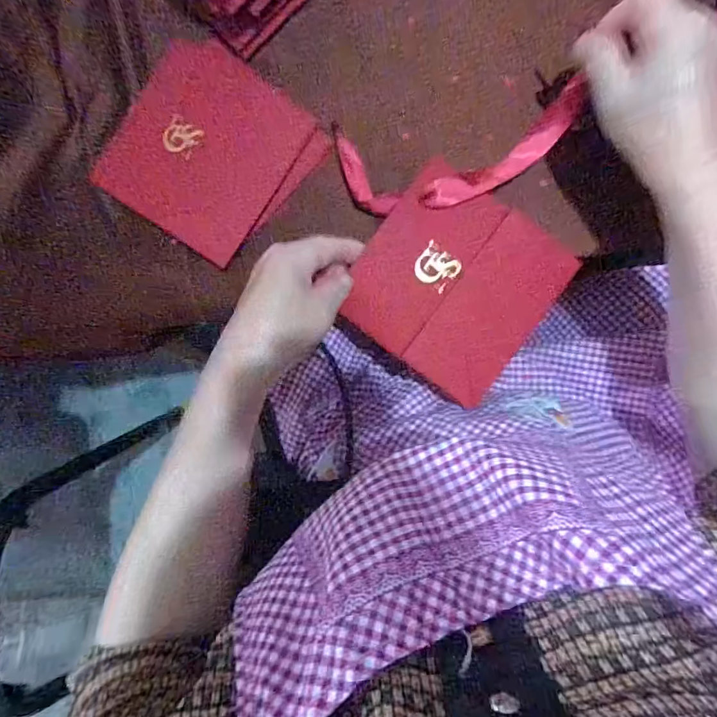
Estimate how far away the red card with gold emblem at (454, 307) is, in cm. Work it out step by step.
Opposite edges: (509, 207), (396, 358)
True size ~ 14.3 cm
Size in the image = sqrt((509 - 396)**2 + (358 - 207)**2) = 189 px
Focal length ~ 460 px
Distance = focal length * true size / size in the image = 460 * 14.3 / 189 = 34.8 cm
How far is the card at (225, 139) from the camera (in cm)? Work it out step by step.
Opposite edges: (135, 100), (284, 200)
True size ~ 14.8 cm
Size in the image = sqrt((284 - 135)**2 + (200 - 100)**2) = 179 px
Distance = focal length * true size / size in the image = 460 * 14.8 / 179 = 38.0 cm
